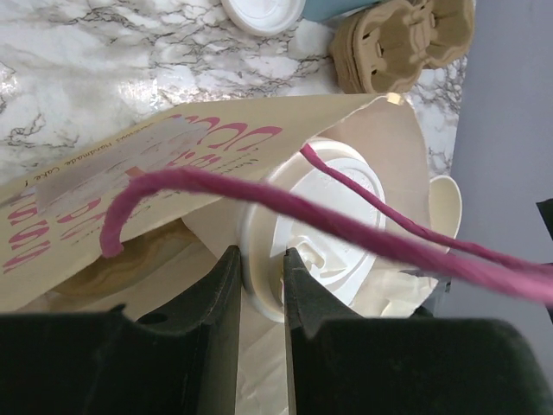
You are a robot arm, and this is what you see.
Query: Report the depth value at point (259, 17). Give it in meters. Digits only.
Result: 0.359
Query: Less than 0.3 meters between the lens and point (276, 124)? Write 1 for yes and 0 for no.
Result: 1
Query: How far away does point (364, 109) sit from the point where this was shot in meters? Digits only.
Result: 0.160
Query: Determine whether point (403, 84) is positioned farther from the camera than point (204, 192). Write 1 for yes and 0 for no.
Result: 1
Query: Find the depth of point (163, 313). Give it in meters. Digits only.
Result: 0.076
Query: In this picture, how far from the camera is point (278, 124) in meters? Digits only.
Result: 0.160
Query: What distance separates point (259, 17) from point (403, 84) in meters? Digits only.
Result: 0.193
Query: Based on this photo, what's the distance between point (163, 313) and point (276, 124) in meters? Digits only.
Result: 0.109
